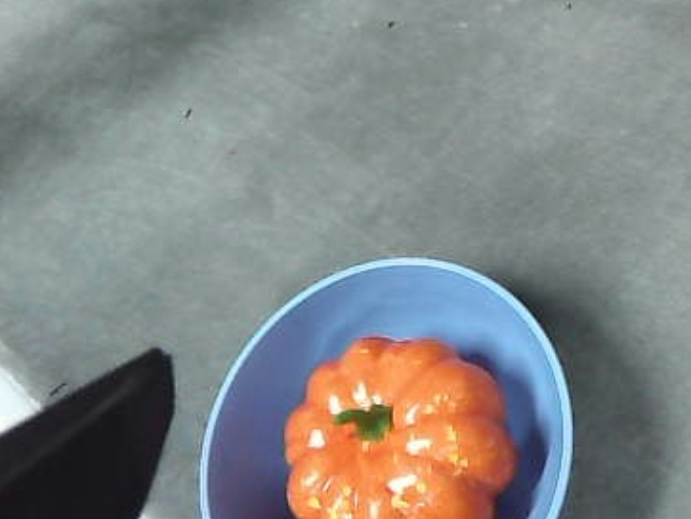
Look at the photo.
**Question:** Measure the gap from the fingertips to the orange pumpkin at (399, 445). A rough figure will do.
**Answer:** 7 inches

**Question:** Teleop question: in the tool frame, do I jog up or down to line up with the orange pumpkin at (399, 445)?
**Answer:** down

